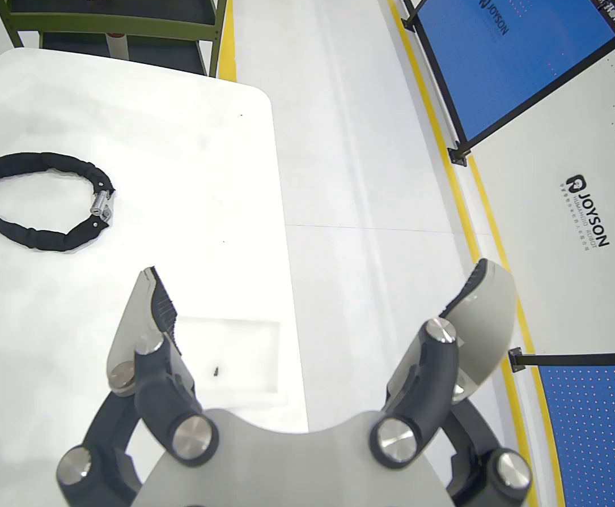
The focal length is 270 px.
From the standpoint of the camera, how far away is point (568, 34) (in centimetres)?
140.0

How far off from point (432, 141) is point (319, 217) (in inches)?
50.99

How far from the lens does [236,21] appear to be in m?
1.596

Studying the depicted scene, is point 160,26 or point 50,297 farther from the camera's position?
point 160,26

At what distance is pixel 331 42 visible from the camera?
6.279 feet

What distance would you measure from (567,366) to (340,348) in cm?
137.1

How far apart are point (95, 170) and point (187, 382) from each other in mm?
561

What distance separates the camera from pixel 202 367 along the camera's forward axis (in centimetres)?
45.6

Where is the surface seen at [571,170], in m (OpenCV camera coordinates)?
(1.507, -0.473, 1.473)

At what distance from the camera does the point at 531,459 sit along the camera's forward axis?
1549 mm

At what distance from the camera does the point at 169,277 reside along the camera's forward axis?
0.489m

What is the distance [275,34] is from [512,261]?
2194mm

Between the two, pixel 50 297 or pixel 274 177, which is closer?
pixel 50 297

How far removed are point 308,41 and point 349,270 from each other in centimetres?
161.9

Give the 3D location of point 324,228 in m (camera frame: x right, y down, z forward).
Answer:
(0.069, -0.130, 1.409)

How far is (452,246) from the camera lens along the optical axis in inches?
70.38

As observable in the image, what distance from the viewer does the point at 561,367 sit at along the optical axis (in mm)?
1491

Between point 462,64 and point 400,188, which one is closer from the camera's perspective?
point 400,188

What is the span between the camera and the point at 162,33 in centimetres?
83.3

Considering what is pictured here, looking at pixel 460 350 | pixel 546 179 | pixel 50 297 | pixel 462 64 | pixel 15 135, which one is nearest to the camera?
pixel 460 350

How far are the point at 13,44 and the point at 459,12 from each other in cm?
274.0

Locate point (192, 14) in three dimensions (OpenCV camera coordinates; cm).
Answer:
(-40.3, -83.1, 88.3)

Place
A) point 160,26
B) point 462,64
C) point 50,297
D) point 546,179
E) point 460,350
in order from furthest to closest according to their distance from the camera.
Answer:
point 462,64, point 546,179, point 160,26, point 50,297, point 460,350
